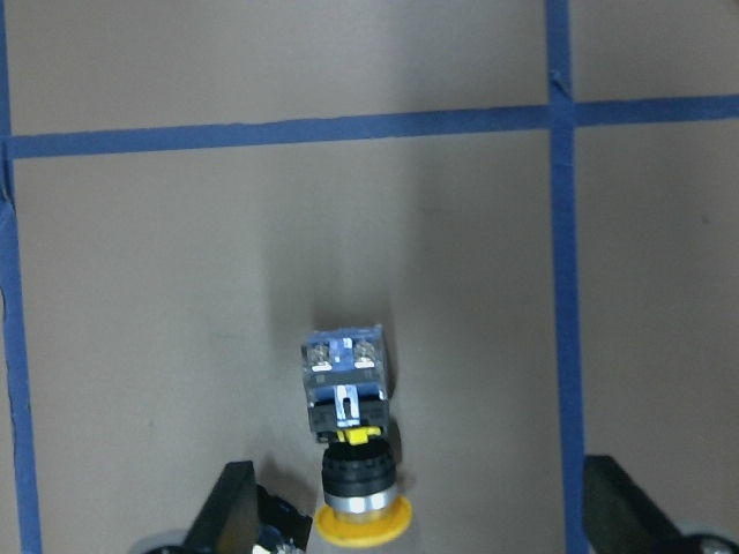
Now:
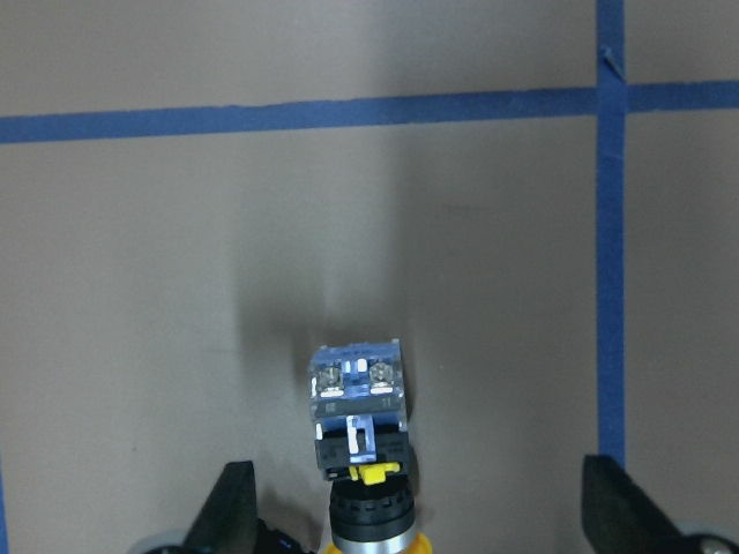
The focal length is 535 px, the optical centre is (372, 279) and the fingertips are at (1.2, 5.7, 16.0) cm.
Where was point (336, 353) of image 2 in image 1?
[326, 335]
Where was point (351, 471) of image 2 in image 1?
[339, 434]
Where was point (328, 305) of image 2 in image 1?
[320, 296]
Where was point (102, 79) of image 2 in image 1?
[123, 100]
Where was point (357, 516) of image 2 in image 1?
[344, 475]
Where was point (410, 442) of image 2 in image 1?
[391, 414]
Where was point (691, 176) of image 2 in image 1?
[634, 182]
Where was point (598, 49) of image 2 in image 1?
[549, 72]
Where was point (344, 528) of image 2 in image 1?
[334, 485]
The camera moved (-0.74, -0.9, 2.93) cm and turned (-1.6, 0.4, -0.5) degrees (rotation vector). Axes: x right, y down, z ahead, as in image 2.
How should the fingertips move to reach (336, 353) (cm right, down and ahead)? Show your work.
In image 1: (326, 335)
Lens distortion: small
Corrected for the turn = (326, 335) rotated by (1.6, -0.4, 0.5) degrees = (322, 320)
Disparity in y = 320 - 353 = -33 px
Pixels from centre = 320 - 279 = 41 px
Depth = (focal length × move down - pixels from centre × move ahead) / disparity = (535 × (-0.9) - 41 × 2.93) / (-33) = (-481.5 - 120.13) / (-33) = -601.63 / (-33) = 18.2 cm
Right of the camera = (x - centre x) × depth / focal length = (336 - 372) × 18.2 / 535 = -1.2 cm
Down from the camera = (y - centre y) × depth / focal length = (353 - 279) × 18.2 / 535 = 2.5 cm
From the fingertips = (right, down, depth) - fingertips = (-1.2, 2.5, 18.2) - (1.2, 5.7, 16.0) = (-2.4, -3.2, 2.2) cm
Is that point where the fingertips would close? no
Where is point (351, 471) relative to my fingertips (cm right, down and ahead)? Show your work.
In image 1: (339, 434)
Lens distortion: small
Corrected for the turn = (339, 434) rotated by (1.6, -0.4, 0.5) degrees = (334, 418)
Disparity in y = 418 - 471 = -53 px
Pixels from centre = 418 - 279 = 139 px
Depth = (focal length × move down - pixels from centre × move ahead) / disparity = (535 × (-0.9) - 139 × 2.93) / (-53) = (-481.5 - 407.27) / (-53) = -888.77 / (-53) = 16.8 cm
Right of the camera = (x - centre x) × depth / focal length = (351 - 372) × 16.8 / 535 = -0.7 cm
Down from the camera = (y - centre y) × depth / focal length = (471 - 279) × 16.8 / 535 = 6.0 cm
From the fingertips = (right, down, depth) - fingertips = (-0.7, 6.0, 16.8) - (1.2, 5.7, 16.0) = (-1.9, 0.3, 0.8) cm
Is that point where the fingertips would close? maybe
